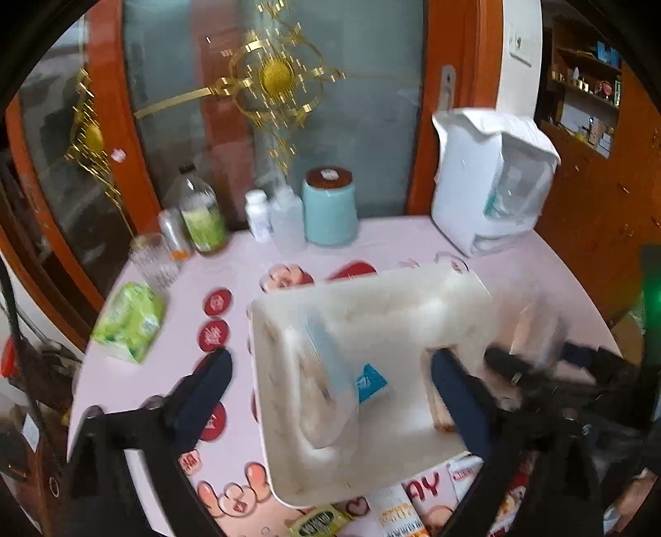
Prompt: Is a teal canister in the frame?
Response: yes

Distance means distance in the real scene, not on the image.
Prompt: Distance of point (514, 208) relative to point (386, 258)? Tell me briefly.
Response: roughly 0.302 metres

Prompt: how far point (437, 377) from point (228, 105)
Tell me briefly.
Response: About 0.519 metres, straight-line.

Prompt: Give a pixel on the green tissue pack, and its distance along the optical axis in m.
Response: (130, 320), 0.329 metres

